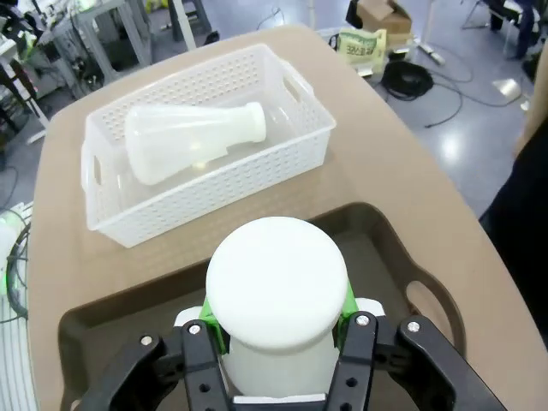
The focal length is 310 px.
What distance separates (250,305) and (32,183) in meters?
2.289

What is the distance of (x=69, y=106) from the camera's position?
54.4 centimetres

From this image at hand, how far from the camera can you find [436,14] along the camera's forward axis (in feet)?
7.485

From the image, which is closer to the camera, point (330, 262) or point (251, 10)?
point (330, 262)

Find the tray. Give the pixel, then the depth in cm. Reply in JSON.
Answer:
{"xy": [111, 330], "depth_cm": 30.0}

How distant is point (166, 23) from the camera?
245.2cm

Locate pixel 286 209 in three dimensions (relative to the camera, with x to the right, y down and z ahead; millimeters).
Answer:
(13, -3, 358)

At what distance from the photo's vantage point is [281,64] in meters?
0.384

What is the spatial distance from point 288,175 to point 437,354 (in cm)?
30.2

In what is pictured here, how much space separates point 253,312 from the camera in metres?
0.103

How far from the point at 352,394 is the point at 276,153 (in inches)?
10.60

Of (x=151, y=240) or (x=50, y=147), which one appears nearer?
(x=151, y=240)

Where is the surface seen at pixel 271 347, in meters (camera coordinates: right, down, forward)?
(-0.001, 0.046, 0.099)

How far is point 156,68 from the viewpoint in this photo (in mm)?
555

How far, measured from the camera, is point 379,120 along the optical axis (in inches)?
16.40

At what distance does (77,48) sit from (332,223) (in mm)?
2445

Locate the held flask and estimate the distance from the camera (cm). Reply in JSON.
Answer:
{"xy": [277, 274], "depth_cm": 10.9}

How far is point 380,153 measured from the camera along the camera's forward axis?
1.263 feet

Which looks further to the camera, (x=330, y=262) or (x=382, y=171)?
(x=382, y=171)
